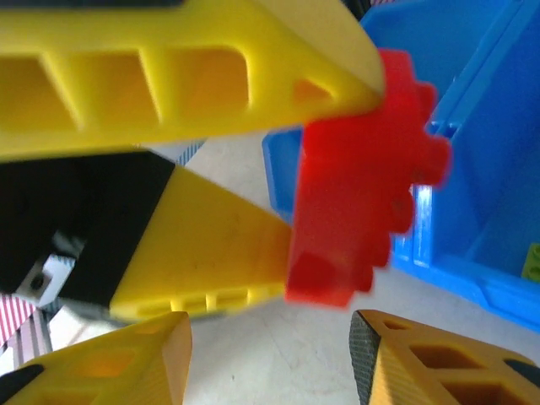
Input: How far is pixel (74, 362) from where the picture was taken?
1: 42 millimeters
2: 64 millimeters
3: 27 millimeters
Output: 2
Input: If you measured straight from pixel (318, 191) to pixel (396, 239) with a ruler, what would you get?
1: 464 millimeters
2: 293 millimeters
3: 185 millimeters
Output: 3
Input: Which is the far one, pixel (238, 322) or pixel (318, 191)?
1: pixel (238, 322)
2: pixel (318, 191)
Output: 1
Input: Which is nearest the camera out of pixel (396, 239) and pixel (132, 342)?
1: pixel (396, 239)
2: pixel (132, 342)
Output: 2
Input: What distance is pixel (390, 61) from the camera at?
1: 100 millimeters
2: 61 millimeters
3: 37 millimeters
Output: 2
Input: Estimate the real-world distance between pixel (238, 322) and pixel (390, 61).
1: 323 millimeters
2: 580 millimeters
Output: 1
